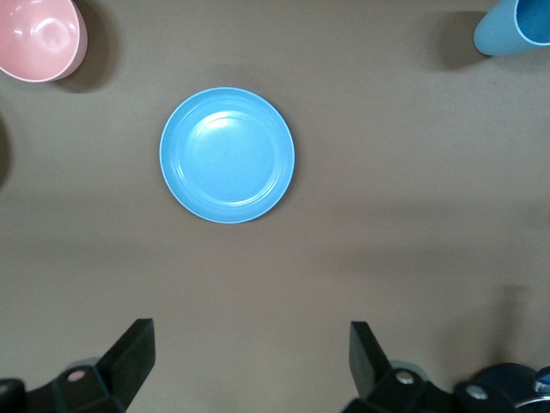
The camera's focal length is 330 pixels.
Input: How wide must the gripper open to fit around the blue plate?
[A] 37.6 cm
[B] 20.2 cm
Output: B
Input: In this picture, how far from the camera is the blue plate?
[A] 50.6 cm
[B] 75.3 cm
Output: A
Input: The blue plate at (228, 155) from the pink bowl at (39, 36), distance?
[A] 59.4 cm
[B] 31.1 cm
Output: B
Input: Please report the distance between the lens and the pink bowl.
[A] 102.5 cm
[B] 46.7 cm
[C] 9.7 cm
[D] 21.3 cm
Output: B
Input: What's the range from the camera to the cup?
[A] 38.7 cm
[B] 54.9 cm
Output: A
